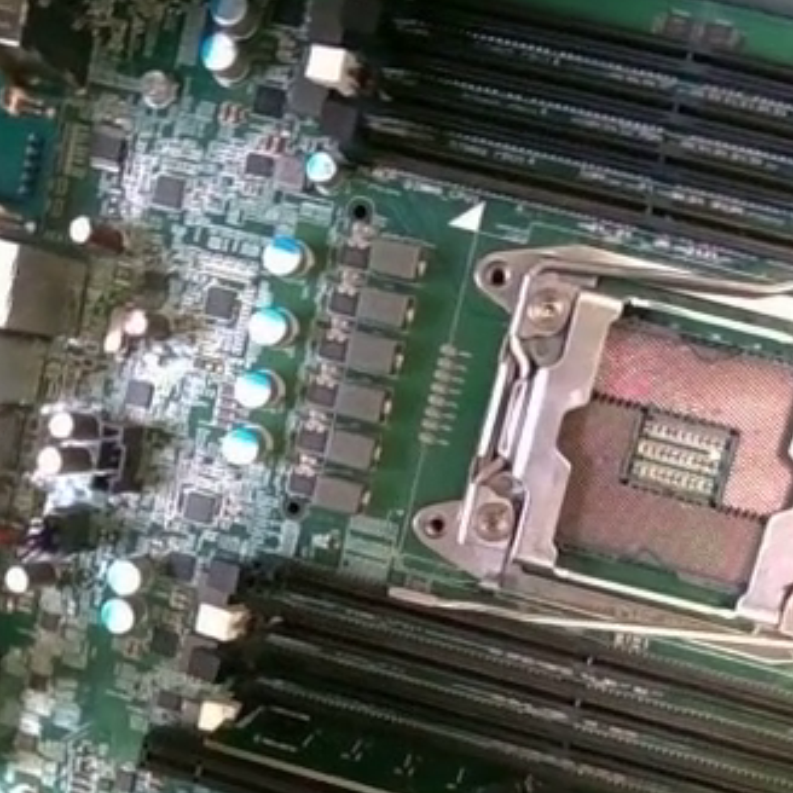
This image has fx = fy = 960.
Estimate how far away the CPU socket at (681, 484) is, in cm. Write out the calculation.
Actual span ~ 7.5 cm
Edges: (654, 633), (719, 278)
Span in pixels = sqrt((719 - 654)**2 + (633 - 278)**2) = 361 px
Depth = focal length * actual span / span in pixels = 960 * 7.5 / 361 = 19.9 cm
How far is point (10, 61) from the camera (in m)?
0.196
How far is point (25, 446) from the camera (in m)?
0.219
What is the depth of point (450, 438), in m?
0.207
